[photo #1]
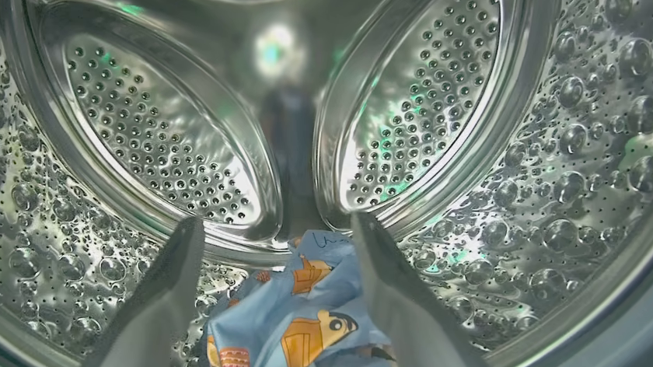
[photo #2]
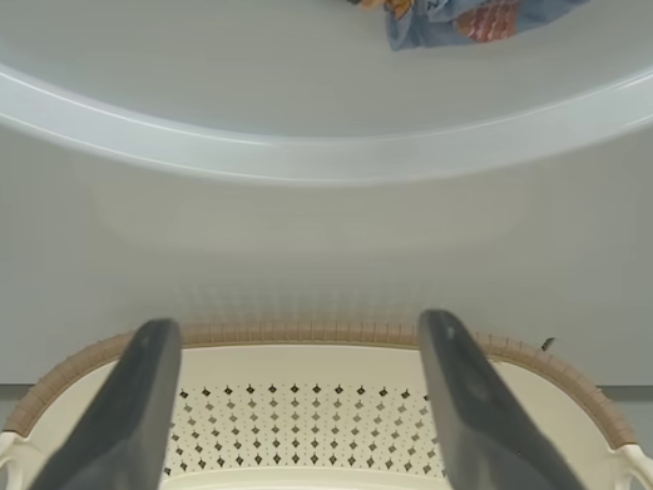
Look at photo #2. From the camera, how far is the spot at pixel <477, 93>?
The spot at pixel <477, 93> lies at roughly 0.246 meters from the camera.
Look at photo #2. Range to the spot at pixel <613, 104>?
In camera coordinates, the spot at pixel <613, 104> has a depth of 0.253 meters.
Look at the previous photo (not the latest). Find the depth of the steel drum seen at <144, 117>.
From the look of it, the steel drum seen at <144, 117> is 0.380 meters from the camera.
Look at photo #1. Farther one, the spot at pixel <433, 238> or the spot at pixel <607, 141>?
Comparing the spot at pixel <433, 238> with the spot at pixel <607, 141>, the object at greater depth is the spot at pixel <433, 238>.
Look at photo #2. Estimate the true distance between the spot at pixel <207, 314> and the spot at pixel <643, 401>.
The distance of the spot at pixel <207, 314> from the spot at pixel <643, 401> is about 0.354 meters.
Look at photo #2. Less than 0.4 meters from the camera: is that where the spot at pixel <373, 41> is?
yep
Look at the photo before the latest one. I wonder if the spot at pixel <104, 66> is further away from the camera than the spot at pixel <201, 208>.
nope
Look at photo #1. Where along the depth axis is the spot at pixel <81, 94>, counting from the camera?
The spot at pixel <81, 94> is at a depth of 0.357 meters.
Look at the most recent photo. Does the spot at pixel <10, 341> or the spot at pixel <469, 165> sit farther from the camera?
In terms of distance to the camera, between the spot at pixel <10, 341> and the spot at pixel <469, 165> the larger belongs to the spot at pixel <10, 341>.
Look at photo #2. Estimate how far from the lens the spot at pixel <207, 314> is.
The spot at pixel <207, 314> is at a depth of 0.329 meters.
